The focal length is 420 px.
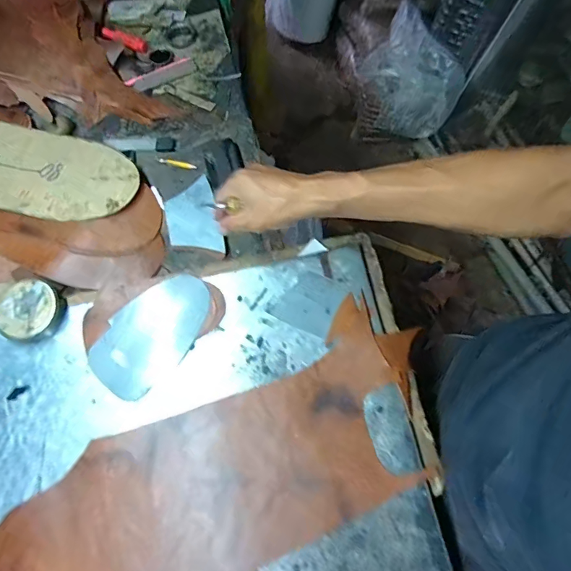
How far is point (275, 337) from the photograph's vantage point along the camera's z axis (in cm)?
50.8

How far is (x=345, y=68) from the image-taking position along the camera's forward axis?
6.082ft

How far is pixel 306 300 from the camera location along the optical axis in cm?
51.6

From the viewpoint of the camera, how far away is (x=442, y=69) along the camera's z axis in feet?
4.772

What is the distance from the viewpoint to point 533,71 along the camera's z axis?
1.448m

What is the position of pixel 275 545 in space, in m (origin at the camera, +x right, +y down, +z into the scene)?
(-0.011, 0.271, 0.434)

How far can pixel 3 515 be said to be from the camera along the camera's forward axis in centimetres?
44.8

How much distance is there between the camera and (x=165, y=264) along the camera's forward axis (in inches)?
22.90

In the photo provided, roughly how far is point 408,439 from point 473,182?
277 millimetres

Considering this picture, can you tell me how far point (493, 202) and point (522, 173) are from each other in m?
0.033

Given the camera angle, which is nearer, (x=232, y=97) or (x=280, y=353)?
(x=280, y=353)

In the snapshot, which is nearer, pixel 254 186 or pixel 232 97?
pixel 254 186

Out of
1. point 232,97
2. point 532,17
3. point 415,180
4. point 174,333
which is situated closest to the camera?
point 415,180

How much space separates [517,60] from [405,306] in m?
0.940

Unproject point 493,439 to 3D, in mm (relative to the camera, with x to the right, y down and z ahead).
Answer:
(179, 132, 358)

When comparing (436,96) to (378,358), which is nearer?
(378,358)

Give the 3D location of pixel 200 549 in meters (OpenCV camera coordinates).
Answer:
(-0.088, 0.274, 0.432)

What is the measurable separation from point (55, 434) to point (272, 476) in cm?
25.5

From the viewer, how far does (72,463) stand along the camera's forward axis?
465mm

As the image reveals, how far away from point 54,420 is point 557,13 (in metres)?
1.712

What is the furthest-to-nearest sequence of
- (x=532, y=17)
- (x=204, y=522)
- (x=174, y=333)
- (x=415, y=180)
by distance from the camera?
(x=532, y=17)
(x=174, y=333)
(x=204, y=522)
(x=415, y=180)

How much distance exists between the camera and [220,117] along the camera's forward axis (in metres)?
0.695

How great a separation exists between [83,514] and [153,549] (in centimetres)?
8.5
